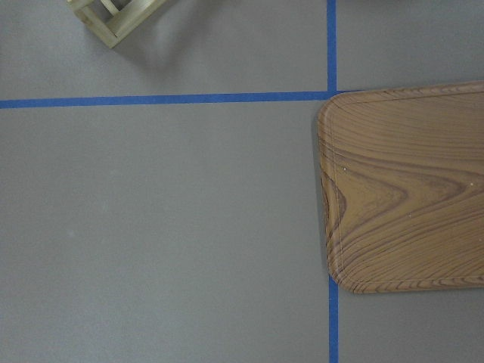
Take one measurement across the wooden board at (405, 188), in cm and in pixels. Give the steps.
Real size ≈ 21.2 cm
Edge pixels: (400, 89), (411, 290)
Size in pixels = √((411 − 400)² + (290 − 89)²) = 201 px
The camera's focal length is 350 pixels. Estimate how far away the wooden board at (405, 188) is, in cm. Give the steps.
Depth = focal length × real size ÷ size in pixels = 350 × 21.2 ÷ 201 = 36.9 cm
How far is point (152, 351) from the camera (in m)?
0.404
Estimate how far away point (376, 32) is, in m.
0.388
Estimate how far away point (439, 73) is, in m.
0.380
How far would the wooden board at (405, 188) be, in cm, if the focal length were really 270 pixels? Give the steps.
Depth = focal length × real size ÷ size in pixels = 270 × 21.2 ÷ 201 = 28.5 cm
